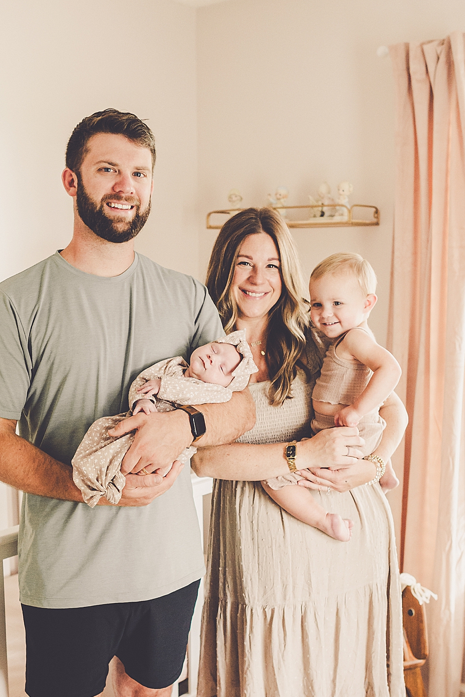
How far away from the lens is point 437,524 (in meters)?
2.68

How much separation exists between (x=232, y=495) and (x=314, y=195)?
1500 mm

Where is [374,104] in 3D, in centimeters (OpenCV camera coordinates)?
(50, -85, 292)

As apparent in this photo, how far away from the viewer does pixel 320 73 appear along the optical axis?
306cm

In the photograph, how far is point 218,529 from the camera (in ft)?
6.17

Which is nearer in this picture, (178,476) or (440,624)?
(178,476)

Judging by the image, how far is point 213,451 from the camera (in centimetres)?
168

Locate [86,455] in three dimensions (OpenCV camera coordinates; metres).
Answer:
(-0.26, 0.19, 1.44)

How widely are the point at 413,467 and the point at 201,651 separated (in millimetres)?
1114

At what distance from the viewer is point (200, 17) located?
3.42 m

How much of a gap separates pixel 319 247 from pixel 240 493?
1.54 m

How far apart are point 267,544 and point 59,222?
1.61 metres

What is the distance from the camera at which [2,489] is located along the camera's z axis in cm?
271

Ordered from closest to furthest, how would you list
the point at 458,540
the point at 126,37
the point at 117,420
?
the point at 117,420, the point at 458,540, the point at 126,37

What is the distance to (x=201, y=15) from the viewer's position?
3414mm

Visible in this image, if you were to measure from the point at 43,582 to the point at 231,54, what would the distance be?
244 centimetres

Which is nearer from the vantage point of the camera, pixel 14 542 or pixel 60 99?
pixel 14 542

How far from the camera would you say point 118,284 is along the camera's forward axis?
162 cm

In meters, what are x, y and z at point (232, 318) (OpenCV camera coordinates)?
(0.00, -0.07, 1.84)

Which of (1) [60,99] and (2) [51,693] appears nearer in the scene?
(2) [51,693]

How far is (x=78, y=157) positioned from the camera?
1590 millimetres

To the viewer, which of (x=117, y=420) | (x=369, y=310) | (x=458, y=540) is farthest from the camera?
(x=458, y=540)

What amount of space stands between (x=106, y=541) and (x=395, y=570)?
0.76 meters
